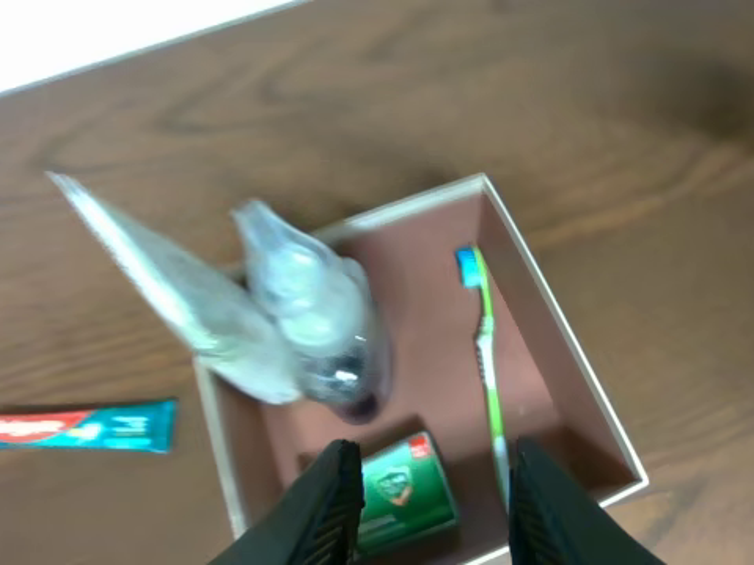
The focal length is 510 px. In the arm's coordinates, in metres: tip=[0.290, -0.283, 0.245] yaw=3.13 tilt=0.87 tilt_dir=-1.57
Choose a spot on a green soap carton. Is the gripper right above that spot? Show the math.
Green soap carton: at (410, 487)
Spot straight below the gripper: (425, 495)
Error right in the picture: about -0.008 m
Error up in the picture: about 0.004 m
Picture right, in the arm's axes = (cos(yaw), sin(yaw)) = (cos(3.13), sin(3.13)) = (-1.000, 0.012)
Picture up, in the arm's axes = (-sin(yaw), cos(yaw)) = (-0.012, -1.000)
Move = error right * picture right + error up * picture up = -0.008 * (-1.000, 0.012) + 0.004 * (-0.012, -1.000) = (0.008, -0.004) m
New position = tip + move = (0.290, -0.283) + (0.008, -0.004) = (0.298, -0.287) m
Distance to move = sqrt(0.008^2 + (-0.004)^2) = 0.009 m
Lined up (within 0.02 m)? 0.009 < 0.02, so yes
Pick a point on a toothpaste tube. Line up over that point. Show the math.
Toothpaste tube: at (57, 429)
Spot straight below the gripper: (425, 495)
Error right in the picture: about -0.243 m
Error up in the picture: about 0.038 m
Picture right, in the arm's axes = (cos(yaw), sin(yaw)) = (cos(3.13), sin(3.13)) = (-1.000, 0.012)
Picture up, in the arm's axes = (-sin(yaw), cos(yaw)) = (-0.012, -1.000)
Move = error right * picture right + error up * picture up = -0.243 * (-1.000, 0.012) + 0.038 * (-0.012, -1.000) = (0.243, -0.041) m
New position = tip + move = (0.290, -0.283) + (0.243, -0.041) = (0.533, -0.324) m
Distance to move = sqrt(0.243^2 + (-0.041)^2) = 0.246 m
Lined up already (within 0.02 m)? 0.246 >= 0.02, so no
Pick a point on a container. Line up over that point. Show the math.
Container: at (421, 298)
Spot straight below the gripper: (425, 495)
Error right in the picture: about -0.003 m
Error up in the picture: about 0.135 m
Picture right, in the arm's axes = (cos(yaw), sin(yaw)) = (cos(3.13), sin(3.13)) = (-1.000, 0.012)
Picture up, in the arm's axes = (-sin(yaw), cos(yaw)) = (-0.012, -1.000)
Move = error right * picture right + error up * picture up = -0.003 * (-1.000, 0.012) + 0.135 * (-0.012, -1.000) = (0.001, -0.135) m
New position = tip + move = (0.290, -0.283) + (0.001, -0.135) = (0.291, -0.418) m
Distance to move = sqrt(0.001^2 + (-0.135)^2) = 0.135 m
Lined up already (within 0.02 m)? 0.135 >= 0.02, so no
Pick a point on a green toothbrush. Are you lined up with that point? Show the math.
Green toothbrush: at (489, 377)
Spot straight below the gripper: (425, 495)
Error right in the picture: about 0.043 m
Error up in the picture: about 0.076 m
Picture right, in the arm's axes = (cos(yaw), sin(yaw)) = (cos(3.13), sin(3.13)) = (-1.000, 0.012)
Picture up, in the arm's axes = (-sin(yaw), cos(yaw)) = (-0.012, -1.000)
Move = error right * picture right + error up * picture up = 0.043 * (-1.000, 0.012) + 0.076 * (-0.012, -1.000) = (-0.044, -0.075) m
New position = tip + move = (0.290, -0.283) + (-0.044, -0.075) = (0.246, -0.358) m
Distance to move = sqrt((-0.044)^2 + (-0.075)^2) = 0.087 m
Lined up (within 0.02 m)? 0.087 >= 0.02, so no
